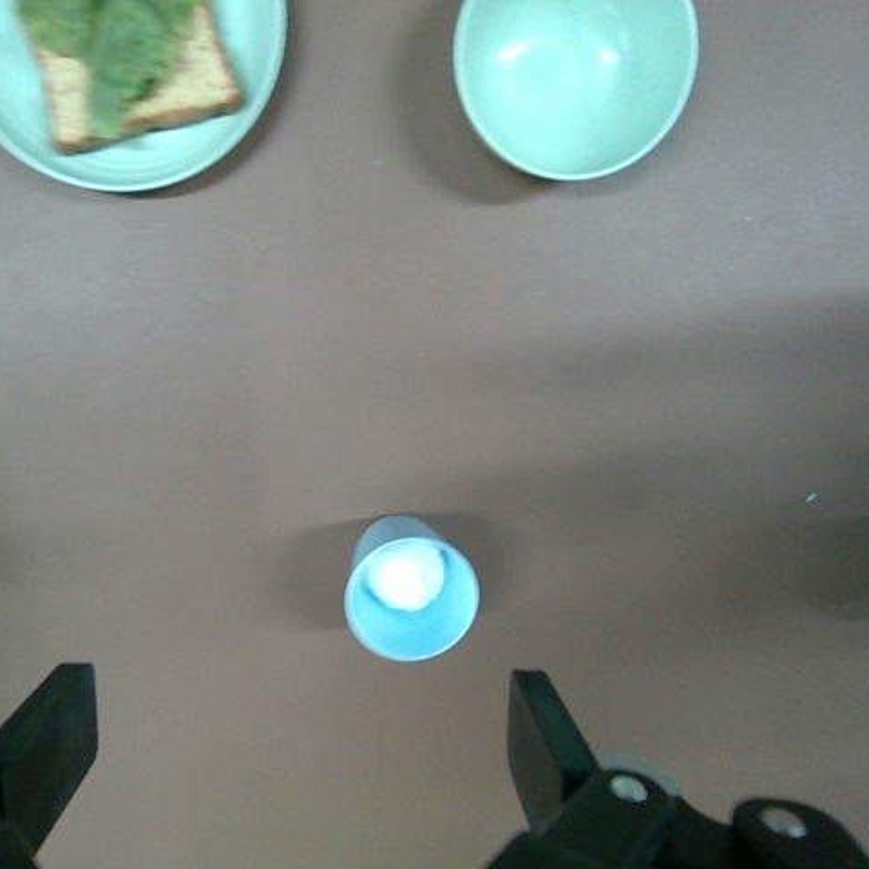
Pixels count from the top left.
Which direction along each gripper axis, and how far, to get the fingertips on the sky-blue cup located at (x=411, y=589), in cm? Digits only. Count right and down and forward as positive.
[5.2, 6.0, 29.3]

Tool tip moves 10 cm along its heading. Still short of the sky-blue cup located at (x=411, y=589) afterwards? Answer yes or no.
yes

